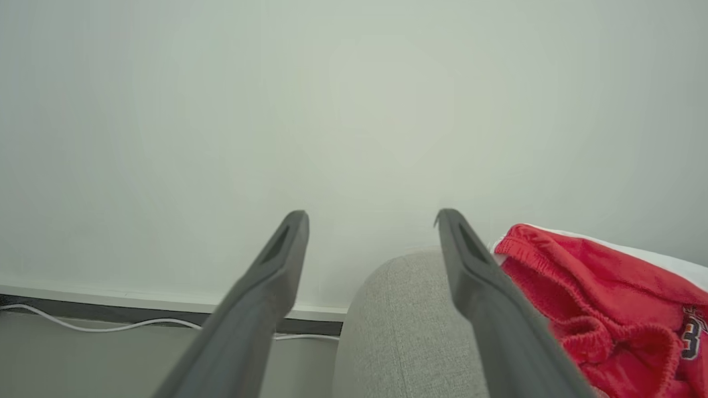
I'm wondering how far the seat at 402,342 is from pixel 305,7. -> The direct distance between pixel 305,7 and the seat at 402,342 works out to 38.5 centimeters.
From this vantage point, how far off is pixel 583,18? -> Seen from the camera, pixel 583,18 lies at a depth of 35.5 centimeters.
Pixel 305,7 and the seat at 402,342: which of them is farther from the lens? -> Comparing the seat at 402,342 and pixel 305,7, the more distant object is pixel 305,7.
Find out if pixel 55,150 is farther than 23 centimeters from the camera -> Yes.
Is the distance from the camera to pixel 377,101 greater than the distance to pixel 703,380? -> Yes.
From the camera, how far is pixel 394,72? -> The depth of pixel 394,72 is 41.4 centimeters.
how far away is pixel 197,147 from the camera in this shot -> The z-distance from the camera to pixel 197,147 is 49.2 centimeters.
Between pixel 55,150 and pixel 197,147, how far is it? -> The real-world distance between pixel 197,147 and pixel 55,150 is approximately 22.3 centimeters.
